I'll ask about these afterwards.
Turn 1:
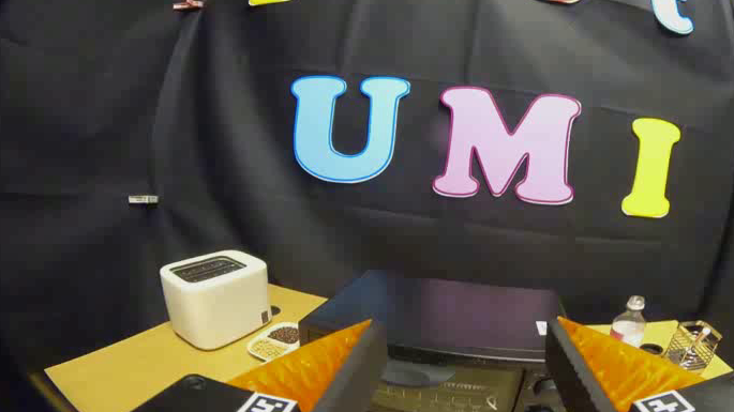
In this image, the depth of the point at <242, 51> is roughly 0.969 m.
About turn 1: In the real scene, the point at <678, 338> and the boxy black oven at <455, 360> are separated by 0.509 m, point to point.
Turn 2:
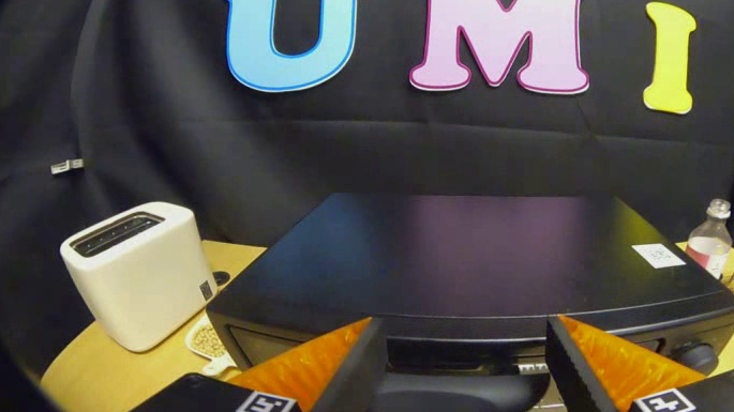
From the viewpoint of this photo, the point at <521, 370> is 0.140 m away.
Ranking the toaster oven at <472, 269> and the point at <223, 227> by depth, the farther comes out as the point at <223, 227>.
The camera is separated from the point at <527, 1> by 0.518 m.
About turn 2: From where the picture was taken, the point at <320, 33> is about 0.600 m away.
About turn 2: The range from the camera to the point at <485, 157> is 0.637 m.
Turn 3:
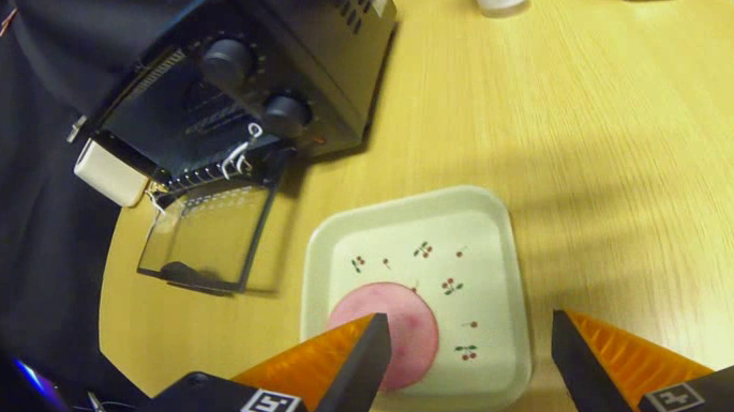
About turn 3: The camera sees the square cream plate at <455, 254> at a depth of 0.210 m.
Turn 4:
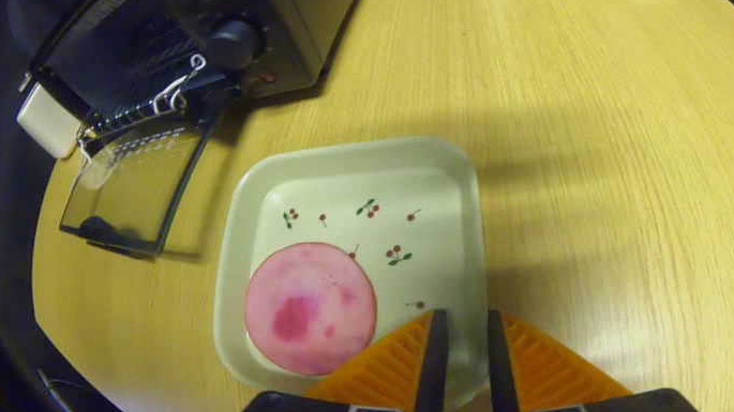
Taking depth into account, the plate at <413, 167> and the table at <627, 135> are 0.125 m apart.
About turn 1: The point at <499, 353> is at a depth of 0.313 m.
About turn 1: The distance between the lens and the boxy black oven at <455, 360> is 0.322 m.
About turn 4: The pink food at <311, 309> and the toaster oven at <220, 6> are 0.205 m apart.
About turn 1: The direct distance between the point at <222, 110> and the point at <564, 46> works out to 1.015 m.
